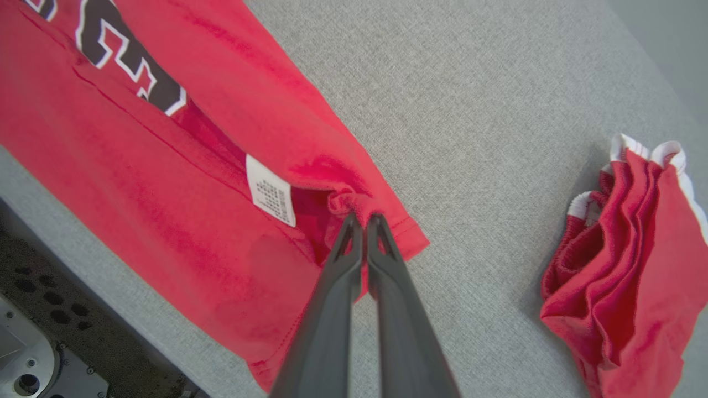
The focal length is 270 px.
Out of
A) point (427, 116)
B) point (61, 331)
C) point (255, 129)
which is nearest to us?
point (255, 129)

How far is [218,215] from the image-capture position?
0.473ft

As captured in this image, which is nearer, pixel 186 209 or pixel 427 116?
pixel 186 209

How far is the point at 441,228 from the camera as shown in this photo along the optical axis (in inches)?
7.00

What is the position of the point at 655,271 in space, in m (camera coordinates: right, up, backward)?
(0.180, -0.045, -0.154)

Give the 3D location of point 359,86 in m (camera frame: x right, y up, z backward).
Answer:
(0.004, 0.069, -0.172)

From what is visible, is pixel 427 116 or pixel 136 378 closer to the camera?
pixel 427 116

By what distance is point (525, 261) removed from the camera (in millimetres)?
188

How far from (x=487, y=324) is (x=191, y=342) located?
0.620 feet

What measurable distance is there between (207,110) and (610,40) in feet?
1.12

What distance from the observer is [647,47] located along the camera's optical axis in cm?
25.9

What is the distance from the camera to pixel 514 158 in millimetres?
192

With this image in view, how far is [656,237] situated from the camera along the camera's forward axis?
155mm

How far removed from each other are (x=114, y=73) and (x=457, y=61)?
0.21 meters

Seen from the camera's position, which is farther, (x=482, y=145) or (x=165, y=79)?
(x=482, y=145)

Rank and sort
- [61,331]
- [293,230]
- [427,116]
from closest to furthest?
[293,230], [427,116], [61,331]

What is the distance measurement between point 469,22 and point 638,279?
0.20 meters

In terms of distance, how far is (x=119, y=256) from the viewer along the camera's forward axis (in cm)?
15.0

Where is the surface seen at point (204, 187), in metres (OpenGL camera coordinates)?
(-0.077, 0.005, -0.143)

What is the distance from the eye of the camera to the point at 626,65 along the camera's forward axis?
0.795 ft

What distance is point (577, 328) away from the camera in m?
0.15

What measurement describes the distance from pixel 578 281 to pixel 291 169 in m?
0.18
